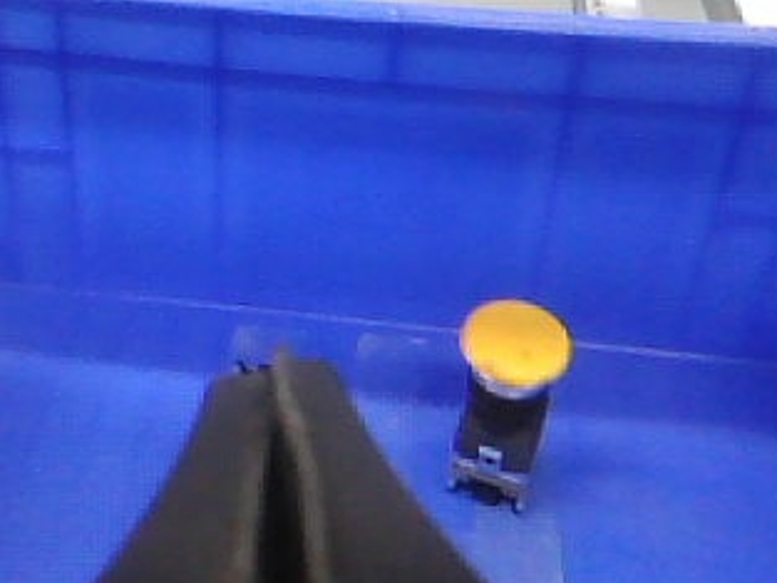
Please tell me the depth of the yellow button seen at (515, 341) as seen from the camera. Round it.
44 cm
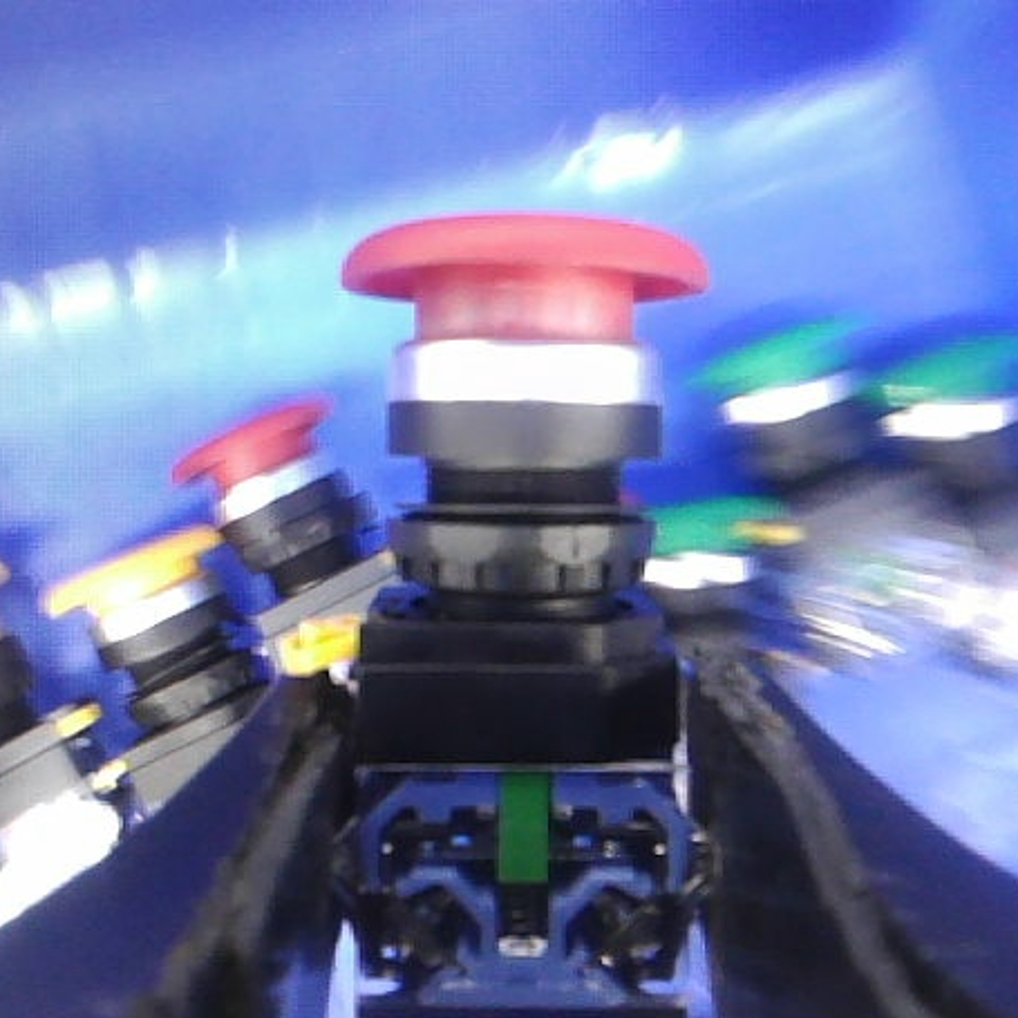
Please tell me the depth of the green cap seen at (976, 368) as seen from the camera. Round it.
27 cm
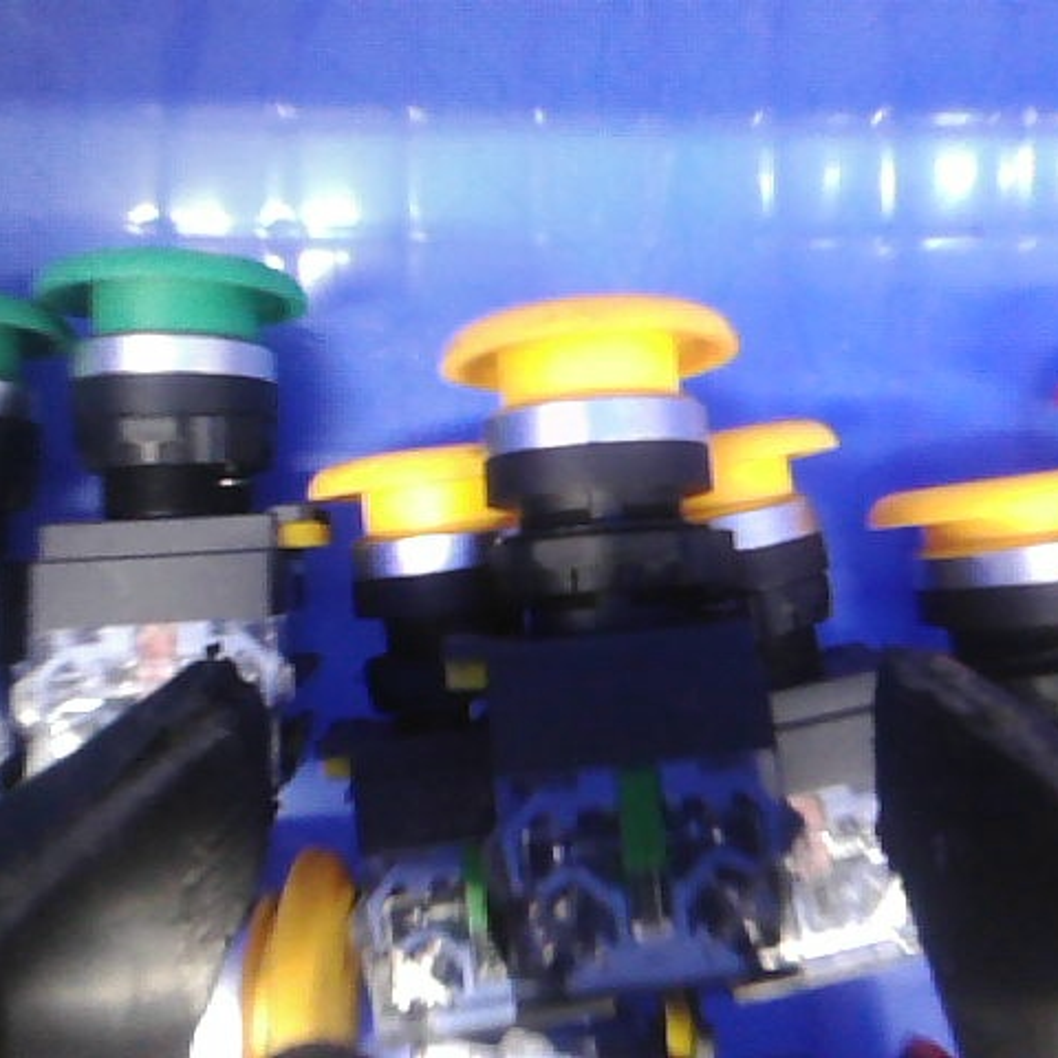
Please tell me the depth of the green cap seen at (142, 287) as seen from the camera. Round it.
15 cm
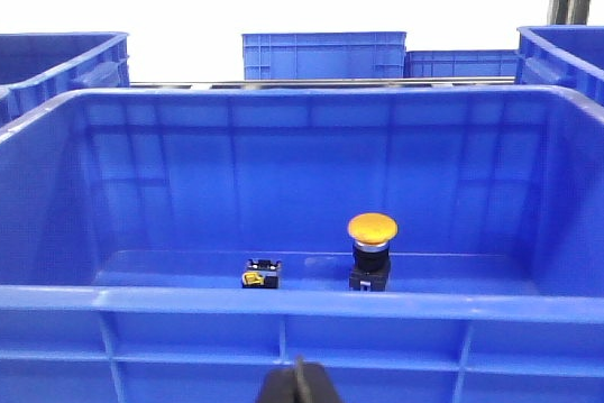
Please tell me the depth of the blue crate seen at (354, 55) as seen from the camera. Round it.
148 cm
